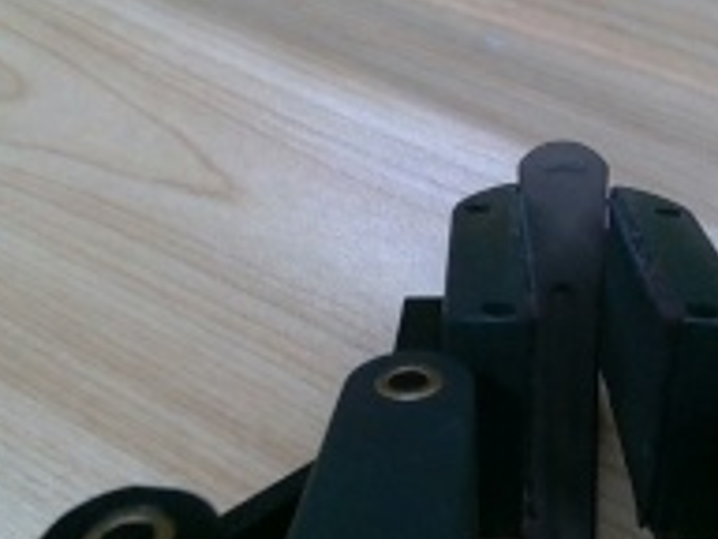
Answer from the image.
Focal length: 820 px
[request] If I drew a straight line from the surface at <551, 76> to the thin dark strip at pixel <562, 342>, how long would it be, in centimetres? A rough figure will do.
[reply] 6 centimetres
[request] quick q: the thin dark strip at pixel <562, 342> under 5.2 centimetres from the cam?
[reply] No
[request] I'd like the distance from the camera to the surface at <312, 174>. Measure in centimetres. A rough figure will do.
[reply] I'd estimate 14 centimetres.
